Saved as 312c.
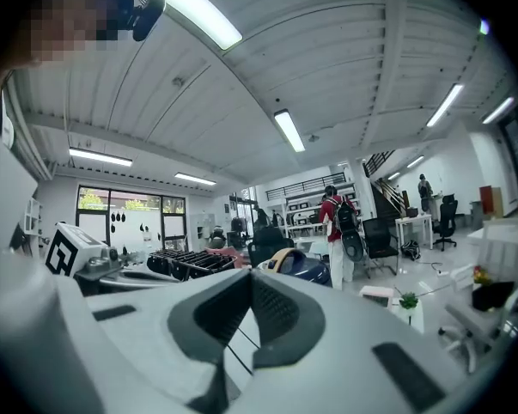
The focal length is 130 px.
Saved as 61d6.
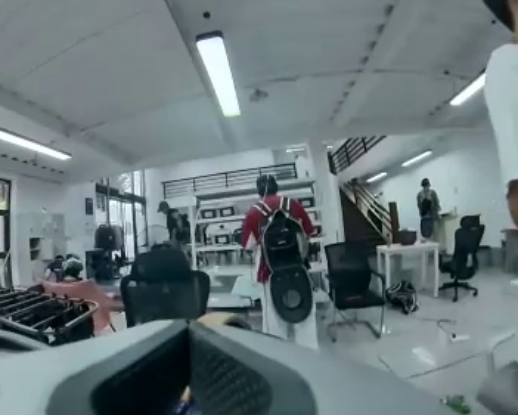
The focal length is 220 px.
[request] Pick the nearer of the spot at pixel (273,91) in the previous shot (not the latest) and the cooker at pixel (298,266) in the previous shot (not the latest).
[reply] It's the cooker at pixel (298,266) in the previous shot (not the latest).
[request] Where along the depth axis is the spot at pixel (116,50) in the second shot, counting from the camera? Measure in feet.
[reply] It's roughly 4.7 feet from the lens.
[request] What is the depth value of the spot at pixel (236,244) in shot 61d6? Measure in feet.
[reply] Roughly 10.8 feet.
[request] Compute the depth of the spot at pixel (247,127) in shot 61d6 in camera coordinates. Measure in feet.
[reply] Around 11.8 feet.
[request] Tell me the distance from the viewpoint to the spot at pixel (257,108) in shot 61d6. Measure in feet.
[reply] That's 10.0 feet.
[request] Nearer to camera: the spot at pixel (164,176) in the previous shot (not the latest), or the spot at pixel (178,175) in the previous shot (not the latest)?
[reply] It's the spot at pixel (178,175) in the previous shot (not the latest).
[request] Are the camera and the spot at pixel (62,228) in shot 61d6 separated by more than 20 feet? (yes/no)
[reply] No
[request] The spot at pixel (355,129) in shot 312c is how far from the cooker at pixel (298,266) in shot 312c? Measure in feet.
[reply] 11.0 feet
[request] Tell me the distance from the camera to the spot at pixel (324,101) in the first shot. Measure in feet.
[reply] It's roughly 5.2 feet from the lens.
